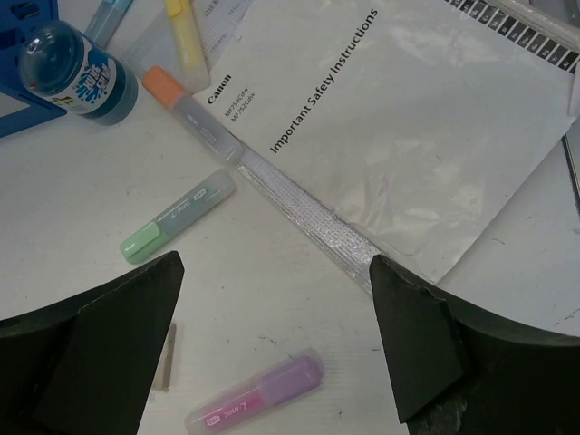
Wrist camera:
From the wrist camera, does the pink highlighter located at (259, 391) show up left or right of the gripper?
left
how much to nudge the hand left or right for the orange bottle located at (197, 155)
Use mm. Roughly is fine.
not in view
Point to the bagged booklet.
(408, 118)
